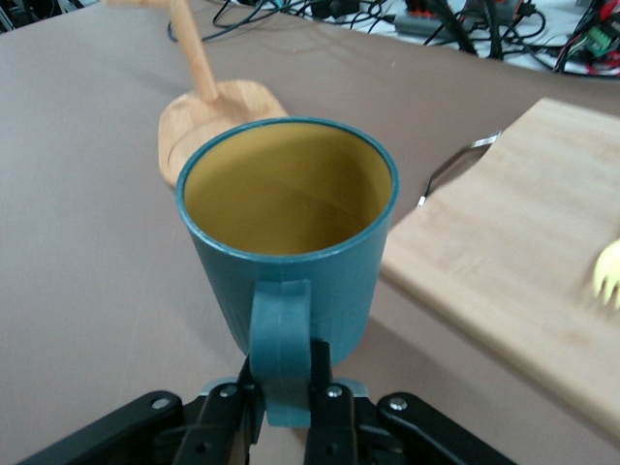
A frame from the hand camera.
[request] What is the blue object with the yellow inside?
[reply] A mug
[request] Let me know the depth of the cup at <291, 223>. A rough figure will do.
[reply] approximately 19 cm
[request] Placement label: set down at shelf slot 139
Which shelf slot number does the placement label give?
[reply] Slot 139
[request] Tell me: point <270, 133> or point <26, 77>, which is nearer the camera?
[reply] point <270, 133>
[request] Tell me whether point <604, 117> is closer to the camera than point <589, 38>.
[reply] yes
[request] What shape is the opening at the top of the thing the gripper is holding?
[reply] It is round.
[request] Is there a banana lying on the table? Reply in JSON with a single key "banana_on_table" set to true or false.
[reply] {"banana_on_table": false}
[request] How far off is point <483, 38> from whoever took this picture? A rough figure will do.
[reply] approximately 46 cm
